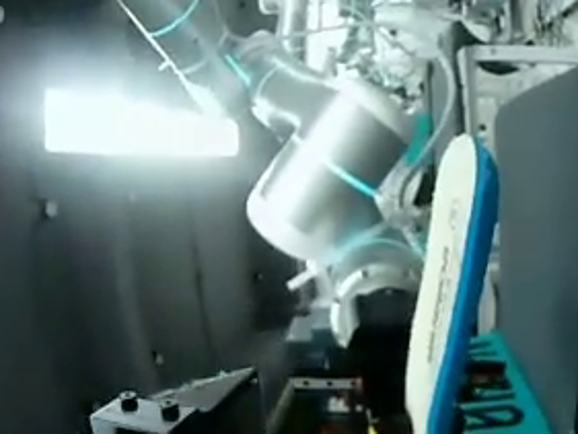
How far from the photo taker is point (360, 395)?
0.254 m

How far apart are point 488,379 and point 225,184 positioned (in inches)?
168.74

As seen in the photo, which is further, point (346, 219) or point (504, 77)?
point (504, 77)

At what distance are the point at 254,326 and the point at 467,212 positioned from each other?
519.5 centimetres

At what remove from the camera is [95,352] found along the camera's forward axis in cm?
292.5

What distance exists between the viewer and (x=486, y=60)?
1.186m

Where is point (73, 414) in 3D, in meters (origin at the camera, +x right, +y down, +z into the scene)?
(-1.655, 1.335, 2.628)

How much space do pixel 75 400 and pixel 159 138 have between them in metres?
1.893

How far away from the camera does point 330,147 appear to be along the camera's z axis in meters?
0.384

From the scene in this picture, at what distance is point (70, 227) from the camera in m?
2.734

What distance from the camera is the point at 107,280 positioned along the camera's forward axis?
308.9 cm

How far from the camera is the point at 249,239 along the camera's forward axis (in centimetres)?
523.2

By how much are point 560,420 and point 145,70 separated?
3515 mm

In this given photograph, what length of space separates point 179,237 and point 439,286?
3964mm

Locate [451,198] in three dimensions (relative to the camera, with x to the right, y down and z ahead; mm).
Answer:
(62, -7, 159)

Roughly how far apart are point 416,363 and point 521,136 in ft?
1.410

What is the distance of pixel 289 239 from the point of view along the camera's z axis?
0.407 meters

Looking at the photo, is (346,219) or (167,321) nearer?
(346,219)

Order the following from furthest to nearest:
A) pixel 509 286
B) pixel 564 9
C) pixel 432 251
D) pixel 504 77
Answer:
pixel 564 9, pixel 504 77, pixel 509 286, pixel 432 251

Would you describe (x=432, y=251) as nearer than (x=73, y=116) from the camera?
Yes

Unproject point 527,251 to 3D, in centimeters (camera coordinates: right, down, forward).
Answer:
(30.2, 4.5, 49.4)

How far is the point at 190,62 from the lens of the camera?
631mm

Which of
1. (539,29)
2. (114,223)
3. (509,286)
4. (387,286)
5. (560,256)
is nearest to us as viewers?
(387,286)
